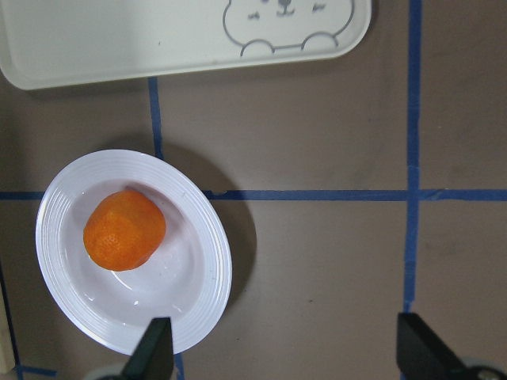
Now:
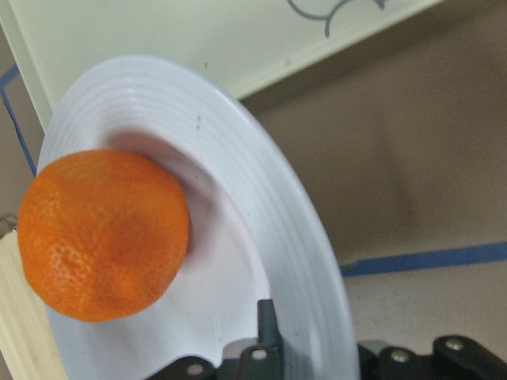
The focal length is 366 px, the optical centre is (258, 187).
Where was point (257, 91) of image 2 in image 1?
[191, 72]
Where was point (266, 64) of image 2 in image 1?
[201, 58]
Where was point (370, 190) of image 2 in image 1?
[243, 151]
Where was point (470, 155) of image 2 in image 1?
[297, 143]
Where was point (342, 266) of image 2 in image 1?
[216, 194]
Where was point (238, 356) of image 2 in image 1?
on the gripper
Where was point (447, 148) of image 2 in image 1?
[287, 137]
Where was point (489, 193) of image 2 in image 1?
[301, 165]
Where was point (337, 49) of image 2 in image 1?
[245, 65]
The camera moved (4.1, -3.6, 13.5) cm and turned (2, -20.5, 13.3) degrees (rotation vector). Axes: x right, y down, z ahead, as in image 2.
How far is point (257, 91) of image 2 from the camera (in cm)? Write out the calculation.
Same point in image 1: (191, 72)
Lens distortion: small
Corrected for the turn = (191, 72) rotated by (-2, 20.5, -13.3) degrees = (299, 90)
Disparity in x = 299 - 257 = 42 px
Pixels from centre = 299 - 258 = 41 px
Depth = (focal length * move right - pixels from centre * move ahead) / disparity = (366 * 4.1 - 41 * 13.5) / 42 = (1500.6 - 553.5) / 42 = 947.1 / 42 = 22.6 cm
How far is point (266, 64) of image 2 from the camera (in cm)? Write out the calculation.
Same point in image 1: (201, 58)
Lens distortion: small
Corrected for the turn = (201, 58) rotated by (-2, 20.5, -13.3) degrees = (306, 74)
Disparity in x = 306 - 266 = 40 px
Pixels from centre = 306 - 258 = 48 px
Depth = (focal length * move right - pixels from centre * move ahead) / disparity = (366 * 4.1 - 48 * 13.5) / 40 = (1500.6 - 648) / 40 = 852.6 / 40 = 21.3 cm
